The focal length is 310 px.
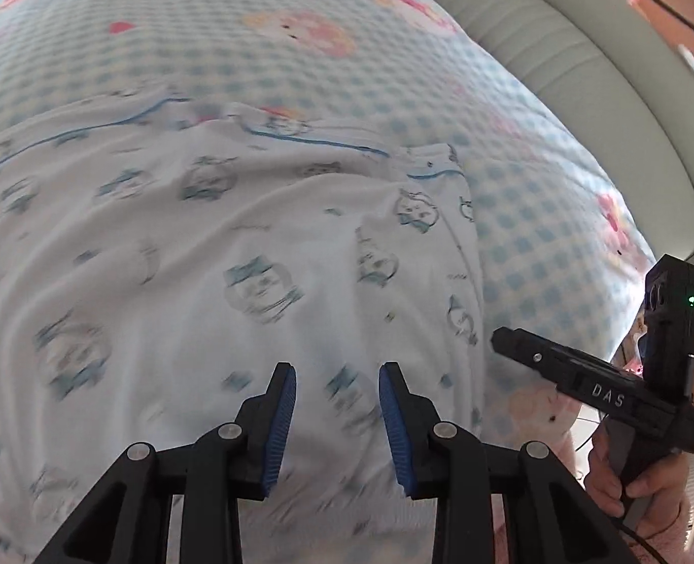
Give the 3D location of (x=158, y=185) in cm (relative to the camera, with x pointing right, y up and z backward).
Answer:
(-11.3, 5.9, -15.8)

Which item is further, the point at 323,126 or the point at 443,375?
the point at 323,126

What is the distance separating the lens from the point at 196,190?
0.173 m

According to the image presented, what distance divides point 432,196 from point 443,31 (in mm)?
447

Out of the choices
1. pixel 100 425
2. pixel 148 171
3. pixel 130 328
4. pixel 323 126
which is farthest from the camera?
pixel 323 126

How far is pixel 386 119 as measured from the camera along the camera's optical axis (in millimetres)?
298

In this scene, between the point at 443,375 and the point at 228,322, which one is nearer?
the point at 228,322

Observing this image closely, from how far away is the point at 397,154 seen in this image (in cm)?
27.7

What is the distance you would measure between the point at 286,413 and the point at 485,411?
0.175 meters

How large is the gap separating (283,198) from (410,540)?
0.787ft

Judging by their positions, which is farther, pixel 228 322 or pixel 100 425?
pixel 228 322

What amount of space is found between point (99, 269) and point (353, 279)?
0.485 feet

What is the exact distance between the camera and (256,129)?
0.723 feet

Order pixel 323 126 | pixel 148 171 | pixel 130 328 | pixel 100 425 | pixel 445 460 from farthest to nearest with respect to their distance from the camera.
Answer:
pixel 323 126 → pixel 148 171 → pixel 130 328 → pixel 100 425 → pixel 445 460

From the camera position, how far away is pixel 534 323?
9.58 inches

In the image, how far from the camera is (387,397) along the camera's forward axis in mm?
99

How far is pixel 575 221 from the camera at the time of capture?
0.293 m

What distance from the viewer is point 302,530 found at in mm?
117

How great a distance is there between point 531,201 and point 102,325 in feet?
1.245

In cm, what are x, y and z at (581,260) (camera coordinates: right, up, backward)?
(25.7, 2.6, -27.2)

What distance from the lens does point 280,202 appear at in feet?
0.646

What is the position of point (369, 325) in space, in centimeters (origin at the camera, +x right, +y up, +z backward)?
(1.3, -2.5, -18.0)

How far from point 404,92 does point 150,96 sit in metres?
0.280
